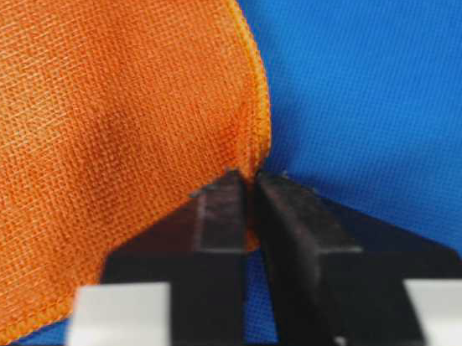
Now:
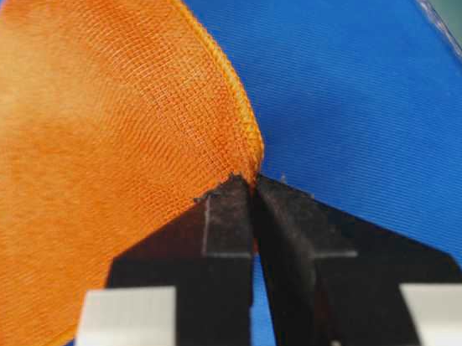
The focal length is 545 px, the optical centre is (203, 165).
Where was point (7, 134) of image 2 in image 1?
out of view
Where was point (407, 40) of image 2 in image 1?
out of view
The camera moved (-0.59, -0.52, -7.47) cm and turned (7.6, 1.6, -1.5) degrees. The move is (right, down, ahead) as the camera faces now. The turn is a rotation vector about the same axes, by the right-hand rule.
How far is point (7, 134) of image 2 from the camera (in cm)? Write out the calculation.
Match in image 1: out of view, so can't triangulate
Depth by eye ≈ 23.3 cm
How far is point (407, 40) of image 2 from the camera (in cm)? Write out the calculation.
Match in image 1: out of view, so can't triangulate
Depth by eye ≈ 26.7 cm
